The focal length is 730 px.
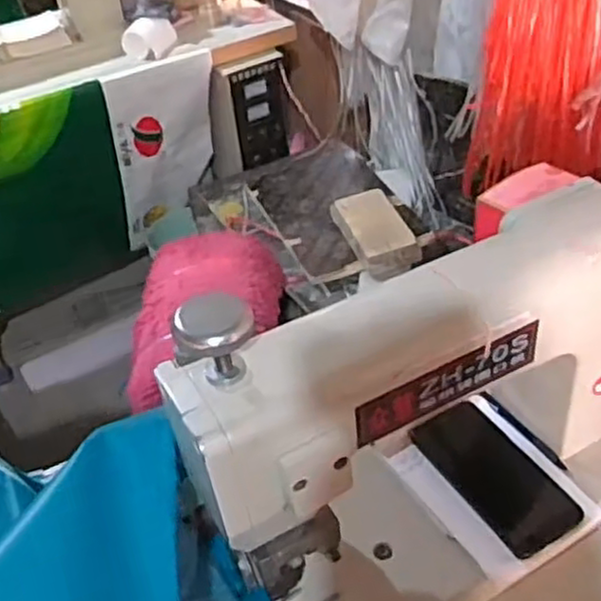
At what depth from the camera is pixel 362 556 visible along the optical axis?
24.86 inches

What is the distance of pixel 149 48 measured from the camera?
5.445 ft

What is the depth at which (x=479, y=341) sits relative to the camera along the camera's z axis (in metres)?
0.53

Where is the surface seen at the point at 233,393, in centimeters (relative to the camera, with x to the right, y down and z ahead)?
(-4.4, 6.1, 47.7)

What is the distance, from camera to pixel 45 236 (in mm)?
1796

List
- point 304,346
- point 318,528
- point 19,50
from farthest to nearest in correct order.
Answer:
point 19,50 → point 318,528 → point 304,346

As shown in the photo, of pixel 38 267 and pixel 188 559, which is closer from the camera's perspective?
pixel 188 559

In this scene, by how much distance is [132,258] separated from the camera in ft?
6.42

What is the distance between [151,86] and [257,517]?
4.483 feet

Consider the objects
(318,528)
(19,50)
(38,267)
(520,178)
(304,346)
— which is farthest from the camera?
(38,267)

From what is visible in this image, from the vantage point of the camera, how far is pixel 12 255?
1783 millimetres

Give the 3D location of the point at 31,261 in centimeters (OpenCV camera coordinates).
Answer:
(-66.6, -9.4, 182.7)

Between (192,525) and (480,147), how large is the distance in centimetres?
81.3

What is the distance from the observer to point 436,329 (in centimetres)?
50.5

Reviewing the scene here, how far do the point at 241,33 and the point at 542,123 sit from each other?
2.884 ft

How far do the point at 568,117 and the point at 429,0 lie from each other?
513 mm

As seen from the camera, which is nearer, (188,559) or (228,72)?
(188,559)

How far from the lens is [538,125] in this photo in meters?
1.12

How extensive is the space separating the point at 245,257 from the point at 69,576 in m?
0.92

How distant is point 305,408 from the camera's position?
476 millimetres

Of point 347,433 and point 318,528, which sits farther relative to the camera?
point 318,528

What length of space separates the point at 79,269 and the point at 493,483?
1.41 meters

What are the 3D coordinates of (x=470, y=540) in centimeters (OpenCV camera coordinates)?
(15.1, 21.3, 63.0)
